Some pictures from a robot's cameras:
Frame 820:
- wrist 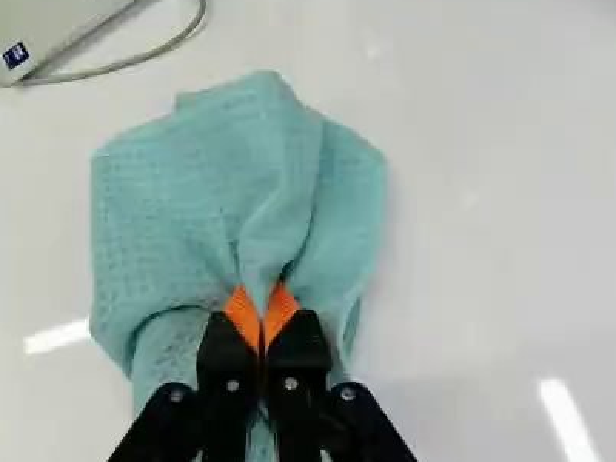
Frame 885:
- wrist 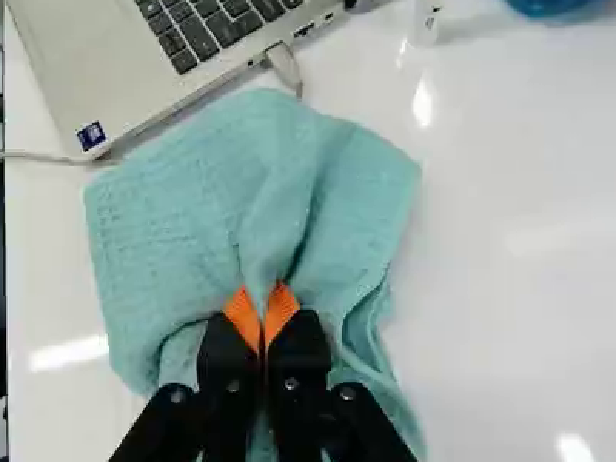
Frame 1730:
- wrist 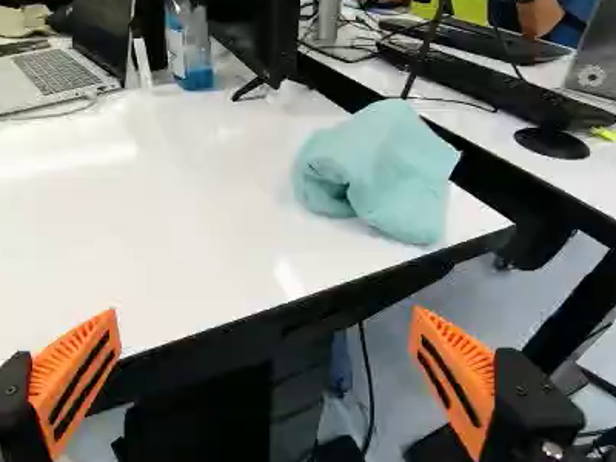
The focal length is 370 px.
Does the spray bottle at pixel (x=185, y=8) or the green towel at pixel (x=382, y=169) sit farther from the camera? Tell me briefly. Farther: the spray bottle
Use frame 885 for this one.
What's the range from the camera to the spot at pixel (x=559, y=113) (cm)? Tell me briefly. Estimated at 24.0cm.
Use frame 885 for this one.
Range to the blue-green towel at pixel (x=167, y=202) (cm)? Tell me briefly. About 20.7cm from the camera.
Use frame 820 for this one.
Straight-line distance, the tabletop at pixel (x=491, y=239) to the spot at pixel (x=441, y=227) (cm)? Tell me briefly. I'd say 2.7cm.
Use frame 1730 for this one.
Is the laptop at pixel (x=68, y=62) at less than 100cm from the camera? Yes
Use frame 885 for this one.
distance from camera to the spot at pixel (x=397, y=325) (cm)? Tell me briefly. Close to 20.6cm.
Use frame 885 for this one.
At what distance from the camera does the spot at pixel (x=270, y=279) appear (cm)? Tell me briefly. Looks like 17.0cm.
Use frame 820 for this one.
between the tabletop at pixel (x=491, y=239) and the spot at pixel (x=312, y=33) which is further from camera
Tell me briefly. That would be the spot at pixel (x=312, y=33).
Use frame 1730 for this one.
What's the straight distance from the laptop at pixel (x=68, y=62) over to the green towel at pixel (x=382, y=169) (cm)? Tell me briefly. Close to 68.3cm.
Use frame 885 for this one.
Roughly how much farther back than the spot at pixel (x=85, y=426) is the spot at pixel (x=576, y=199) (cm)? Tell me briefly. 3.4cm, approximately.
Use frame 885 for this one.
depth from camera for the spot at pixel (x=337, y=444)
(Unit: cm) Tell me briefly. The camera is 11.8cm from the spot at pixel (x=337, y=444).
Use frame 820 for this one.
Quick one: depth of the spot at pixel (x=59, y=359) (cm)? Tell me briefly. 20.4cm from the camera.
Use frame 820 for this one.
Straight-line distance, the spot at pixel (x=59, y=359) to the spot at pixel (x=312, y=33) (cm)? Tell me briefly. Looks like 26.8cm.
